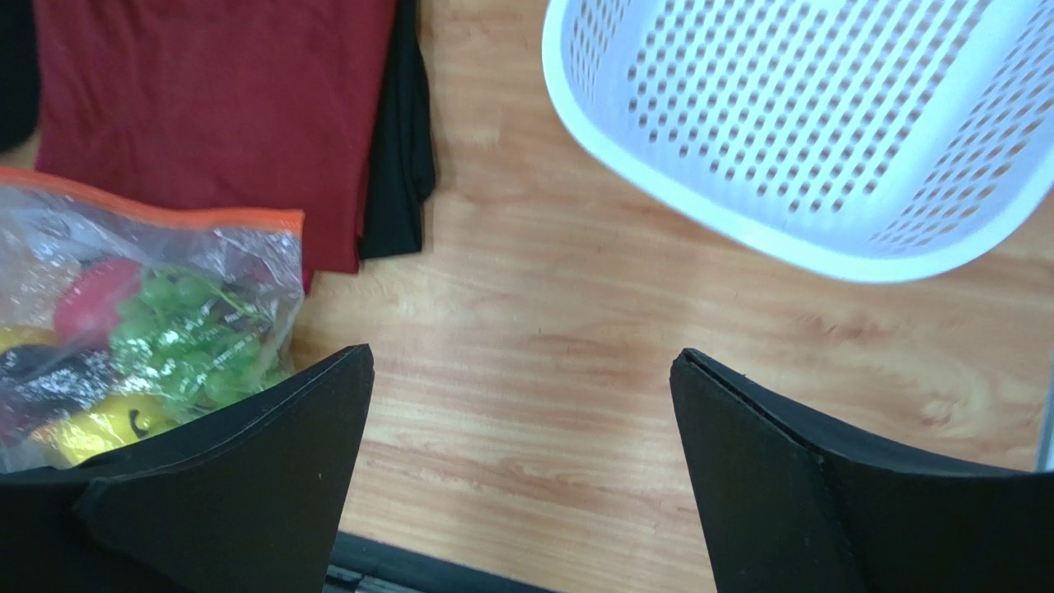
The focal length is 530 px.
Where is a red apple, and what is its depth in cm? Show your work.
Position in the image: (108, 282)
Endpoints: (72, 343), (119, 258)
Apparent span = sqrt((119 - 72)**2 + (343 - 258)**2) = 97 px
Real span ~ 5.9 cm
Depth = focal length * real span / apparent span = 530 * 5.9 / 97 = 32.2 cm
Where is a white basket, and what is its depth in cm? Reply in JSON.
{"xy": [832, 124], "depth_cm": 31.9}
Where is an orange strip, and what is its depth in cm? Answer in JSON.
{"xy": [280, 221], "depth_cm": 28.8}
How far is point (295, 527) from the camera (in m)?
0.101
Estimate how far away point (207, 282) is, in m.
0.324
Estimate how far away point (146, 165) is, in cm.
36.7
